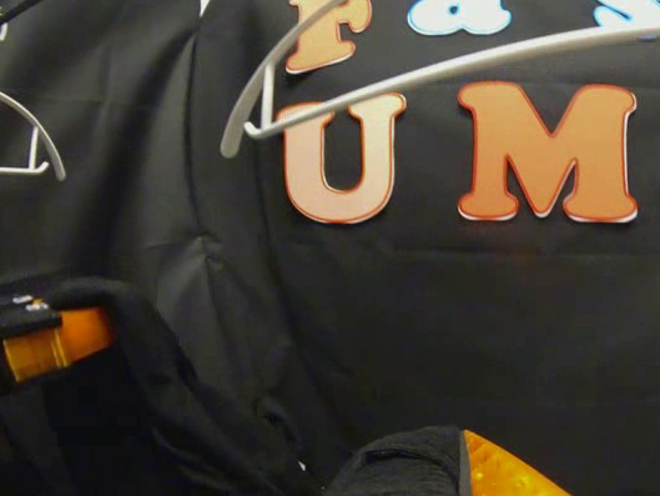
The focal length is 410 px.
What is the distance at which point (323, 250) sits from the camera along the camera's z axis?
943 millimetres

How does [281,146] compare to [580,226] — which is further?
[281,146]

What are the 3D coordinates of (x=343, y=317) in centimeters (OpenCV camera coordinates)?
(2.8, 18.6, 93.1)

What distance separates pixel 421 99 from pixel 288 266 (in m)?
0.546

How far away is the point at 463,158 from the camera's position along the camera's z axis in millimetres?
771

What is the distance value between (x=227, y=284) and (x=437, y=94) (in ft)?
2.395

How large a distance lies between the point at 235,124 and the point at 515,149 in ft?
2.039

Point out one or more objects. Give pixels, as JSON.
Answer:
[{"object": "white plastic hanger", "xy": [537, 24]}]

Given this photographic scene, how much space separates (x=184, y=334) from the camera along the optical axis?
3.065 ft

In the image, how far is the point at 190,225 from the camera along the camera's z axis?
3.300 ft

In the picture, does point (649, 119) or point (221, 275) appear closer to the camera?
point (649, 119)

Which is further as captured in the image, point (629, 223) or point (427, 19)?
point (427, 19)

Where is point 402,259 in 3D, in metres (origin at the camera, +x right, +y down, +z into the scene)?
(0.155, 0.028, 0.849)

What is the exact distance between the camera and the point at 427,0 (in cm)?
77.9

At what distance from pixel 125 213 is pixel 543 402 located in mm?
1093

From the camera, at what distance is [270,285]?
102.0cm

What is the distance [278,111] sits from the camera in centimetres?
97.2

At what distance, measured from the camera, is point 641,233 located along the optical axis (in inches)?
23.89
